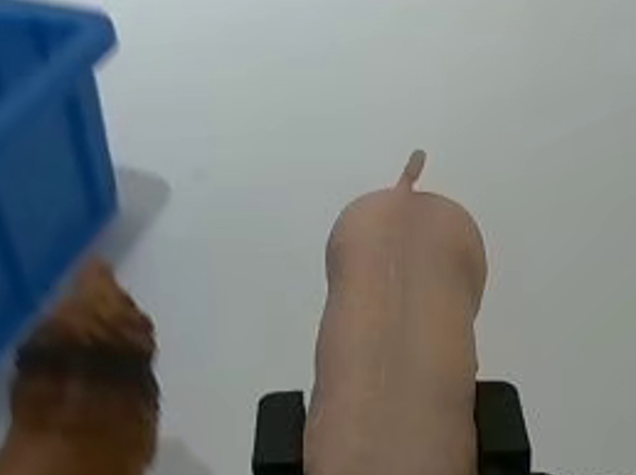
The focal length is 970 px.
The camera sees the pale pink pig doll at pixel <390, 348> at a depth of 160 mm.
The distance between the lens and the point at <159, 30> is 460 mm.
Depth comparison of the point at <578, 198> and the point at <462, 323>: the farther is the point at <578, 198>.
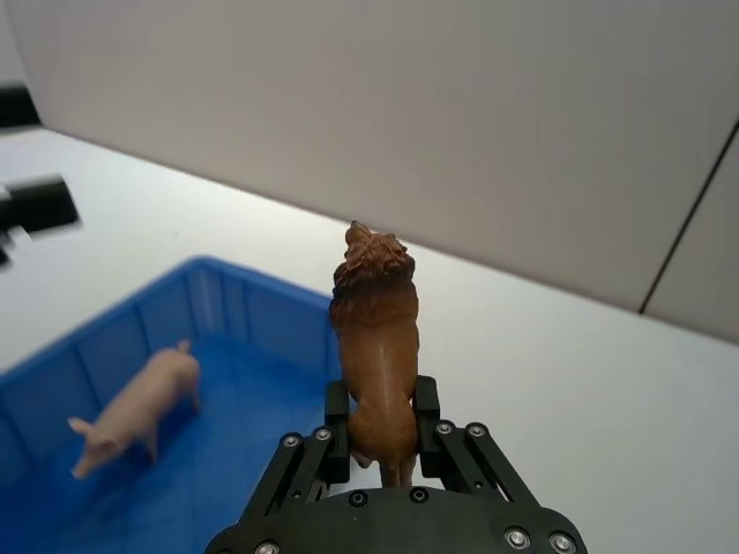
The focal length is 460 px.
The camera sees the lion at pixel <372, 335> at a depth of 163 mm.
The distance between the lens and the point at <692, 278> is 438 mm.
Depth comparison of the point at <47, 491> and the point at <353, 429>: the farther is the point at <47, 491>.
